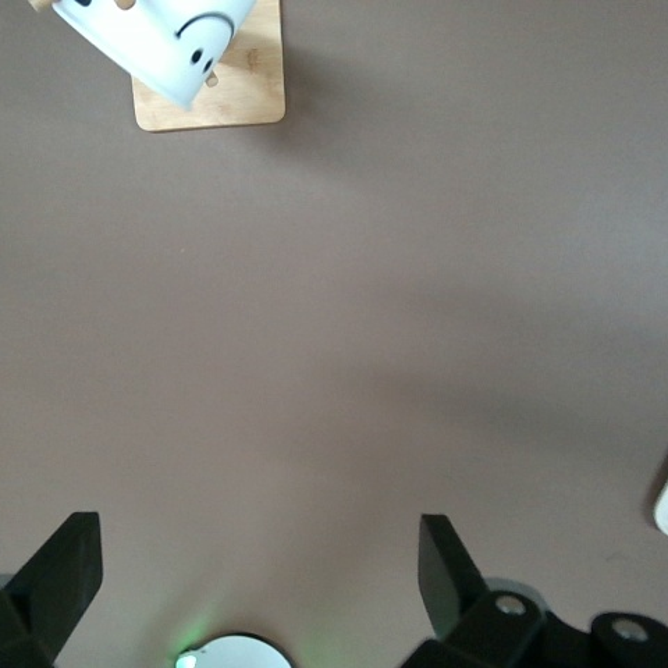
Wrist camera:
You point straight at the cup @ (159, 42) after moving 7 centimetres left and 23 centimetres up.
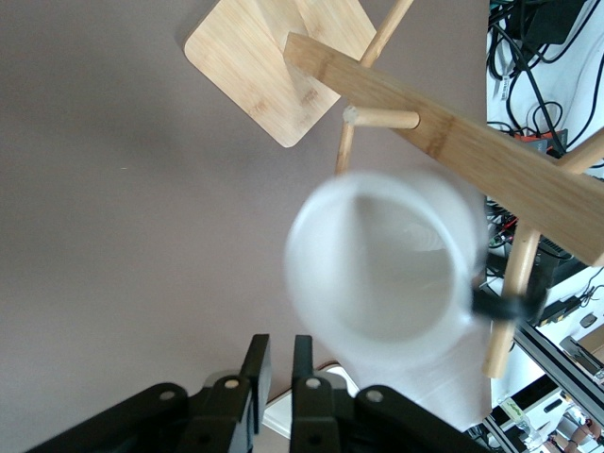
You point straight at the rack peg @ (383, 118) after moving 5 centimetres right and 12 centimetres up.
